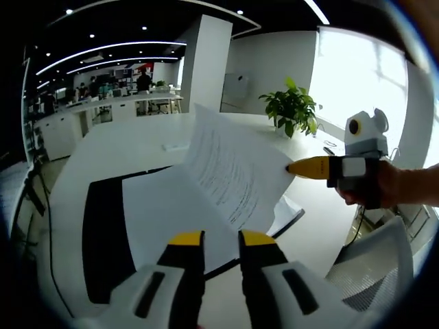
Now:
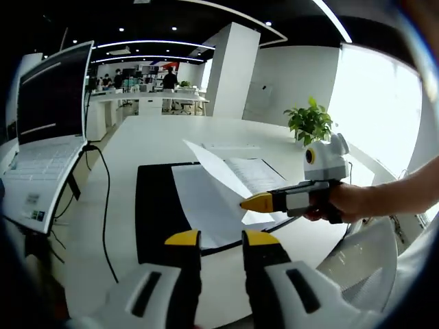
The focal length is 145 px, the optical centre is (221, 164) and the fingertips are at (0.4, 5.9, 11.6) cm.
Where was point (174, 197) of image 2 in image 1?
[120, 219]
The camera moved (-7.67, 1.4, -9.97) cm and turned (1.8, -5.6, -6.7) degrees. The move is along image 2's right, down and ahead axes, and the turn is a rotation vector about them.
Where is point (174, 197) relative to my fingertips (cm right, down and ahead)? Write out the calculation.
Same point in image 1: (120, 219)
Lens distortion: too large to triangulate
Estimated depth: about 33.8 cm
Right of the camera: about -11.5 cm
Down from the camera: about 8.1 cm
From the fingertips = (right, down, depth) - fingertips = (-11.5, 8.1, 33.8) - (0.4, 5.9, 11.6) = (-11.9, 2.2, 22.2) cm
Between the fingers? no
